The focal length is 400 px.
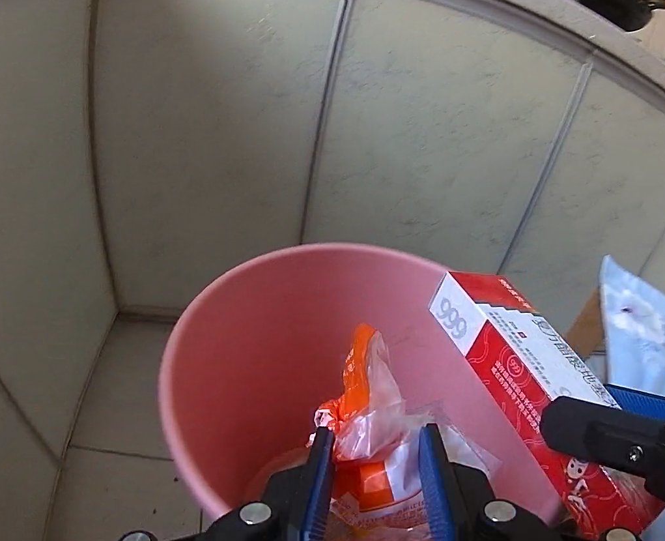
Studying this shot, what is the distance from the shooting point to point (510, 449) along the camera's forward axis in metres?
0.218

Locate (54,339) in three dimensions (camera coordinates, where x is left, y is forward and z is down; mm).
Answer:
(435, 505, 85)

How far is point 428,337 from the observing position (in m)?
0.298

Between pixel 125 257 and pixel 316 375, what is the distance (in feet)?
1.839

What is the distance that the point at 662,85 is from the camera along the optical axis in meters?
0.486

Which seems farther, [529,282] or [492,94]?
[529,282]

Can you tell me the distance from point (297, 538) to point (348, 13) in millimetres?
593

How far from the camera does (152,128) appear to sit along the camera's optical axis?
0.568 metres

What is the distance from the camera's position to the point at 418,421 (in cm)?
12.0

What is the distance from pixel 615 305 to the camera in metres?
0.306

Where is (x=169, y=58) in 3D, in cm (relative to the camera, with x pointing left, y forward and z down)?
(24.8, 50.5, -32.3)

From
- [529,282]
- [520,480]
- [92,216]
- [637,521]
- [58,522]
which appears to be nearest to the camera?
[637,521]

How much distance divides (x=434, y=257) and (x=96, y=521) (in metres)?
0.754

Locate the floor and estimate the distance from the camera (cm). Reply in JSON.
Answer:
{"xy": [120, 390], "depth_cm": 64.9}

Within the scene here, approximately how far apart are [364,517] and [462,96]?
60.2 cm

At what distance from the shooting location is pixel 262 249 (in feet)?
2.357

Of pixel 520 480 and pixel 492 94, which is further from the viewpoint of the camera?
pixel 492 94

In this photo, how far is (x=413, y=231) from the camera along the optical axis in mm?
709
